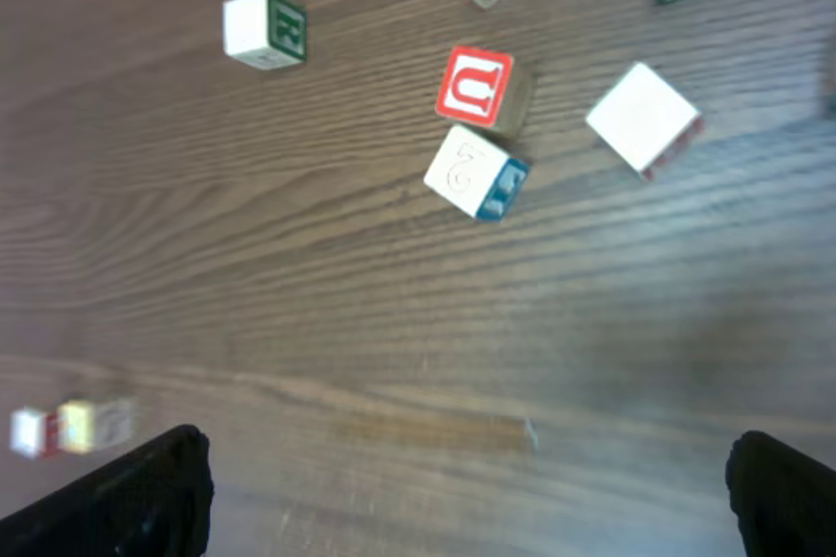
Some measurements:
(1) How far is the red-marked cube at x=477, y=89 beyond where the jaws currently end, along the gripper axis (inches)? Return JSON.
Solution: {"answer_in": 6.2}
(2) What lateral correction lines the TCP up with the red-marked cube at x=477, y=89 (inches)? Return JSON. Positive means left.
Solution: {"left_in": 0.1}
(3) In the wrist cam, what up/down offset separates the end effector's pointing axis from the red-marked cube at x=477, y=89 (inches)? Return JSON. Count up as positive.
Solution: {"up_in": 1.9}
